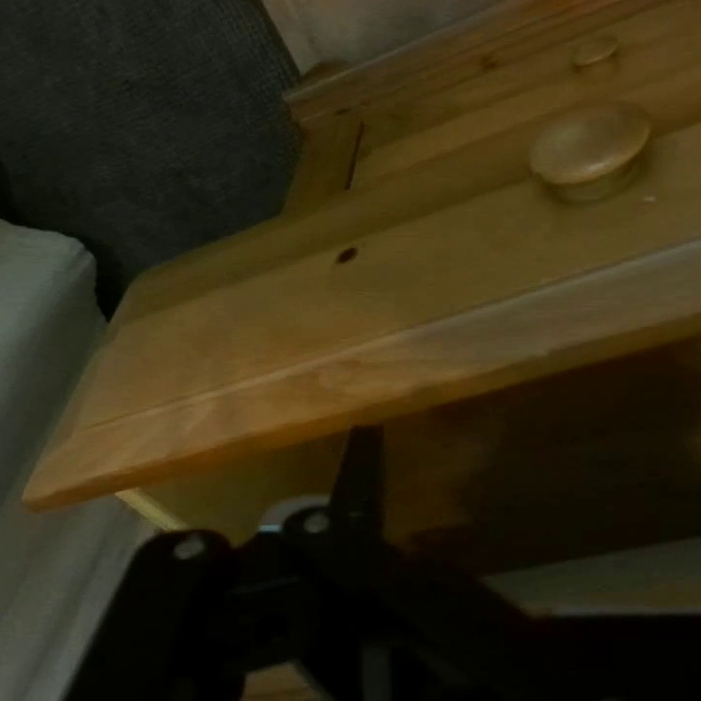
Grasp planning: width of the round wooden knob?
About 0.043 m
